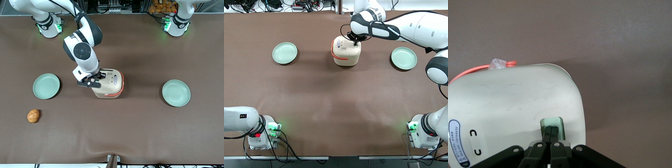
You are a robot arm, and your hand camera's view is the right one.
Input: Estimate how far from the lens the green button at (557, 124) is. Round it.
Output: Roughly 15 cm from the viewpoint.
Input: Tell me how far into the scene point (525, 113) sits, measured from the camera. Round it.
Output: Approximately 15 cm.
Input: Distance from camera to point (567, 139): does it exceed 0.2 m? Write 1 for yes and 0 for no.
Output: 0
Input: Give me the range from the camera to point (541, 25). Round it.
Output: Maybe 31 cm.
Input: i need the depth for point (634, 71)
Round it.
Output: 32 cm or so.
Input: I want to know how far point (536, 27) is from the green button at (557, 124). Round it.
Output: approx 24 cm
